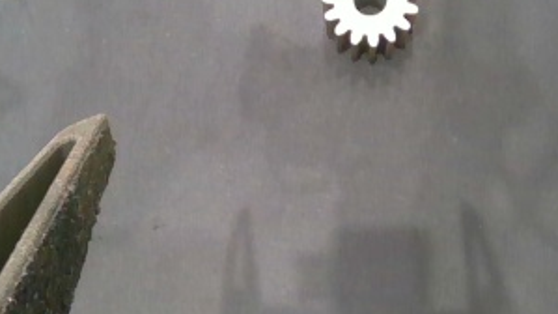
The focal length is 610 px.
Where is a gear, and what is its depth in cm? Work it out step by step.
Location: (370, 12)
Endpoints: (323, 2), (417, 11)
Size in pixels = √((417 - 323)² + (11 - 2)²) = 94 px
Real size ≈ 4.1 cm
Depth = focal length · real size / size in pixels = 610 · 4.1 / 94 = 26.6 cm
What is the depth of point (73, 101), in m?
0.296
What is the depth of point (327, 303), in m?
0.277
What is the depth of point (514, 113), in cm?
27.7
